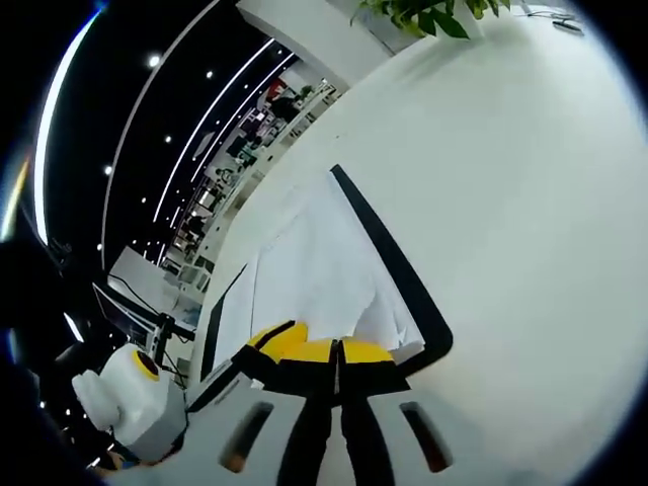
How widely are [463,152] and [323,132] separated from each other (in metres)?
0.540

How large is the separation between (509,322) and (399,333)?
0.204ft

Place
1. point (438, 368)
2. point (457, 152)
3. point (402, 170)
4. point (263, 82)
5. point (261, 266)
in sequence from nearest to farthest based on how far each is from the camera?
1. point (438, 368)
2. point (457, 152)
3. point (402, 170)
4. point (261, 266)
5. point (263, 82)

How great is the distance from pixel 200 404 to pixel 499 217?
0.246 meters

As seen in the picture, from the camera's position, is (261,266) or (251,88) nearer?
(261,266)

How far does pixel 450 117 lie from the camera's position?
184 mm

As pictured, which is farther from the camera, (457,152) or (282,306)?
(282,306)

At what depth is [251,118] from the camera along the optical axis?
4.087m

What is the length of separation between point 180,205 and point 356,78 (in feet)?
17.640

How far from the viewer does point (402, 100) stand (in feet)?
0.992

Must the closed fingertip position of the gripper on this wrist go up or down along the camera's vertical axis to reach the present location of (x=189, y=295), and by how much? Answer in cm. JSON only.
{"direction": "down", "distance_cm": 71.3}

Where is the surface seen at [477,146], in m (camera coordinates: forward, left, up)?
(0.139, -0.126, 0.089)

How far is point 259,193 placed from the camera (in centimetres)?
84.1

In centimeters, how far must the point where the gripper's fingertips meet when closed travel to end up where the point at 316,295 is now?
6.5

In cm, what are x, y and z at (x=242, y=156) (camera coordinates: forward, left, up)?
(506.1, 243.9, 250.5)

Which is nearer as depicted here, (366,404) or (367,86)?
(366,404)

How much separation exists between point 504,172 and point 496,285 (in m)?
0.086

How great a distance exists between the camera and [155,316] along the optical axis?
49.2 cm

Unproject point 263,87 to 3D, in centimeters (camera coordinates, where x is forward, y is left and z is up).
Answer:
(475.9, 202.7, 476.0)

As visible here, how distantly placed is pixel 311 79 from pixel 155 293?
6898 millimetres

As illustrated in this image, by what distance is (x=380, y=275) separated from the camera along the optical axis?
0.146 meters

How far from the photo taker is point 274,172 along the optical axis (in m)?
0.829

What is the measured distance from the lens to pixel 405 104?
0.929ft

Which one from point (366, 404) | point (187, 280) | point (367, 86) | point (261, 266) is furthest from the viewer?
point (187, 280)

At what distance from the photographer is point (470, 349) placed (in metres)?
0.084

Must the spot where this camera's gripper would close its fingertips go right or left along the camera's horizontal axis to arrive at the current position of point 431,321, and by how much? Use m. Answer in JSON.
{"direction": "right", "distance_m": 0.053}

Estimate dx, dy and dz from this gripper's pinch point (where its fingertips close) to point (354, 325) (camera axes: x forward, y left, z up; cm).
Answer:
(0.9, -1.1, 1.1)
